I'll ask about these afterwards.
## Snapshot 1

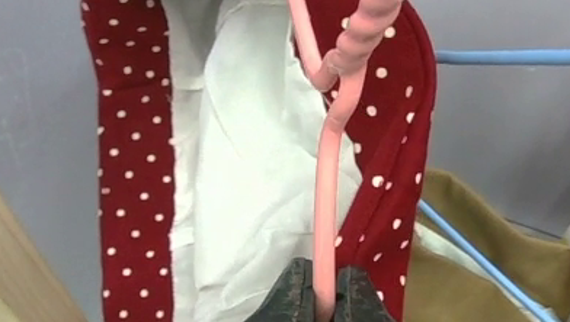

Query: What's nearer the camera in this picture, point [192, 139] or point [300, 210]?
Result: point [300, 210]
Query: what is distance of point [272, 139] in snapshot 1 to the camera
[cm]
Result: 18.6 cm
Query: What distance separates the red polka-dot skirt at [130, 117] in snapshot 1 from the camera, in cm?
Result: 21.5 cm
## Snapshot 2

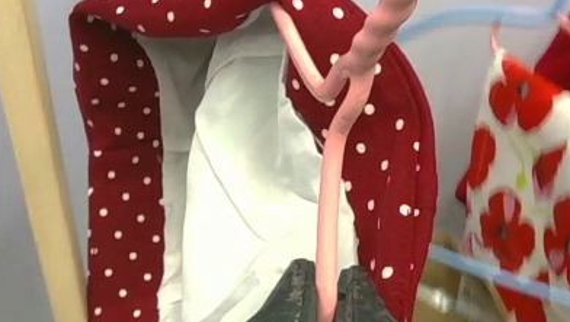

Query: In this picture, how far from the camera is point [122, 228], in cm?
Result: 21.4 cm
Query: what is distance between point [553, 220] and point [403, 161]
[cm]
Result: 30.6 cm
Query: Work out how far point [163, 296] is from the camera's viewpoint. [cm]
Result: 21.0 cm
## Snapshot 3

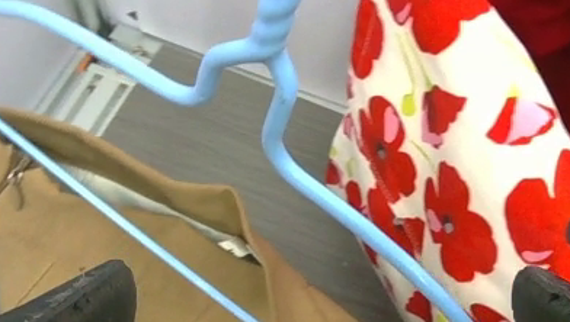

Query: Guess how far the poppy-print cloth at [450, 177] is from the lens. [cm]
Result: 28.2 cm
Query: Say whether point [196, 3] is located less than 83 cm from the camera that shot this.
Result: yes
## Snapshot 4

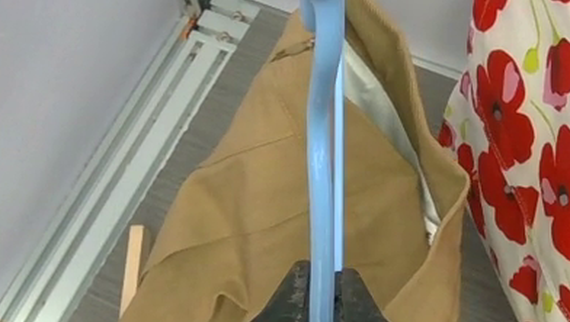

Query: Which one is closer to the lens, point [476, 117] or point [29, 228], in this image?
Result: point [476, 117]
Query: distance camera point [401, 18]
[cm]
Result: 60.4 cm
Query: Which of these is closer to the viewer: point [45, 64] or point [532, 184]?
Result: point [532, 184]
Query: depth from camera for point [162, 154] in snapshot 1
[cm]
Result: 21.5 cm
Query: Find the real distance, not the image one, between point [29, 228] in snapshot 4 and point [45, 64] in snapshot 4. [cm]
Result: 15.9 cm
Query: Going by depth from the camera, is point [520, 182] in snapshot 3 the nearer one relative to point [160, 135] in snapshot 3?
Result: yes
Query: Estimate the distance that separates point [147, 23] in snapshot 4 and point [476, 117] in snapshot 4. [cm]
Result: 42.1 cm
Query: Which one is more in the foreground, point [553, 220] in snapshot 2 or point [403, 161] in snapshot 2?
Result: point [403, 161] in snapshot 2
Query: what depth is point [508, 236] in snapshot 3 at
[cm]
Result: 25.3 cm
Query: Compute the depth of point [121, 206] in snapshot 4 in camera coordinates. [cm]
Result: 61.3 cm
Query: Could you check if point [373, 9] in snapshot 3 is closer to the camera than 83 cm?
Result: yes
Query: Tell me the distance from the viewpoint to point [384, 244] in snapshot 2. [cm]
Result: 15.9 cm
